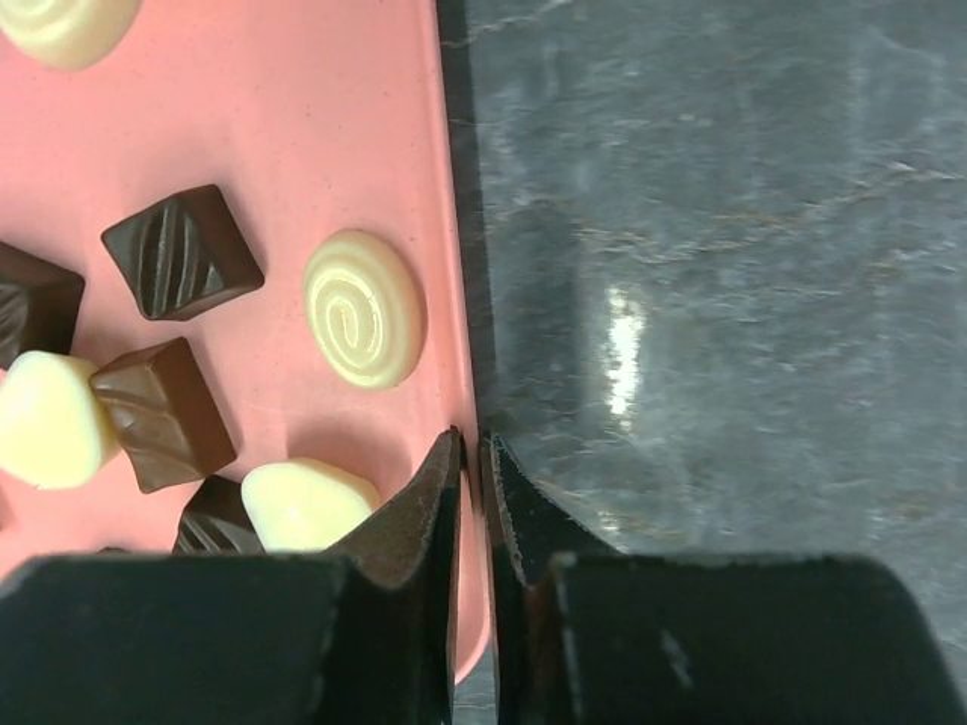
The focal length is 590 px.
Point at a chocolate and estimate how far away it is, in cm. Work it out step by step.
Location: (183, 257)
Endpoints: (129, 286), (238, 229)
Size in pixels = sqrt((238 - 129)^2 + (286 - 229)^2) = 123 px
True size ≈ 2.9 cm
Distance from the camera = focal length * true size / size in pixels = 590 * 2.9 / 123 = 13.9 cm
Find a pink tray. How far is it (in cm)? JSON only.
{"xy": [299, 104], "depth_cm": 13.6}
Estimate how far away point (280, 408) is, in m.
0.16
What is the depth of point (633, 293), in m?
0.14
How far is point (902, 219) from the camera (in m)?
0.13
